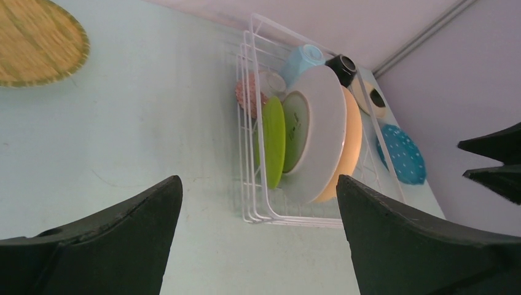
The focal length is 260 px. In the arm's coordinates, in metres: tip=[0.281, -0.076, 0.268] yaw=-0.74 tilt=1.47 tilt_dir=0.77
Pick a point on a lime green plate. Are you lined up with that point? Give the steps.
Lime green plate: at (274, 124)
Going straight down, the gripper lands at: (160, 256)
Gap right in the image: about 0.101 m
Gap up in the image: about 0.171 m
Image right, in the arm's axes = (cos(yaw), sin(yaw)) = (cos(-0.74), sin(-0.74)) = (0.738, -0.674)
Image up, in the arm's axes = (-sin(yaw), cos(yaw)) = (0.674, 0.738)
Move = gap right * image right + gap up * image up = 0.101 * (0.738, -0.674) + 0.171 * (0.674, 0.738) = (0.190, 0.058) m
Goal = tip + move = (0.281, -0.076) + (0.190, 0.058) = (0.471, -0.018) m
Length of the move = sqrt(0.190^2 + 0.058^2) = 0.199 m
Lined up (within 0.02 m)? 0.199 >= 0.02, so no
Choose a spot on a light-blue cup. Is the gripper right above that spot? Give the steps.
Light-blue cup: at (306, 56)
Going straight down, the gripper lands at: (160, 256)
Gap right in the image: about 0.177 m
Gap up in the image: about 0.361 m
Image right, in the arm's axes = (cos(yaw), sin(yaw)) = (cos(-0.74), sin(-0.74)) = (0.738, -0.674)
Image up, in the arm's axes = (-sin(yaw), cos(yaw)) = (0.674, 0.738)
Move = gap right * image right + gap up * image up = 0.177 * (0.738, -0.674) + 0.361 * (0.674, 0.738) = (0.374, 0.147) m
Goal = tip + move = (0.281, -0.076) + (0.374, 0.147) = (0.655, 0.071) m
Length of the move = sqrt(0.374^2 + 0.147^2) = 0.402 m
Lined up (within 0.02 m)? 0.402 >= 0.02, so no
